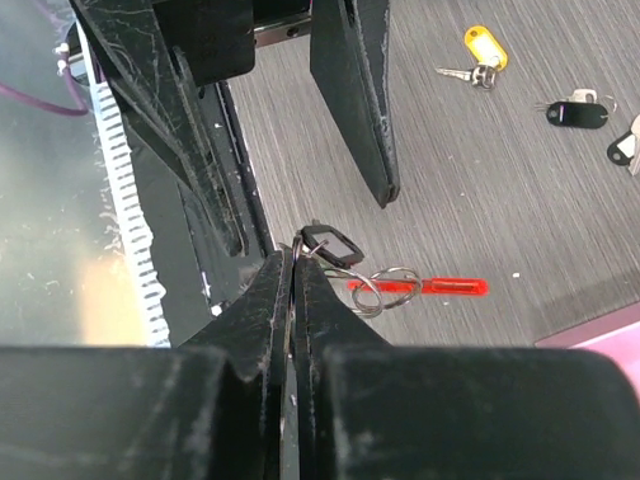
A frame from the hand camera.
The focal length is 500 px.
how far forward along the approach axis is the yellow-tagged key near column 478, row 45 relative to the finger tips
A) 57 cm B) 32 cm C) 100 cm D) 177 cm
B)

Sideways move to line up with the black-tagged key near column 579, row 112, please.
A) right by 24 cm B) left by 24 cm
A)

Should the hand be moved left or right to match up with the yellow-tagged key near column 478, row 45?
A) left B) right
B)

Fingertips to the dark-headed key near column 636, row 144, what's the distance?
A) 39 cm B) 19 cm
A)

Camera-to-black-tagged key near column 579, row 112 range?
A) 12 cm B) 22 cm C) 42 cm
C)

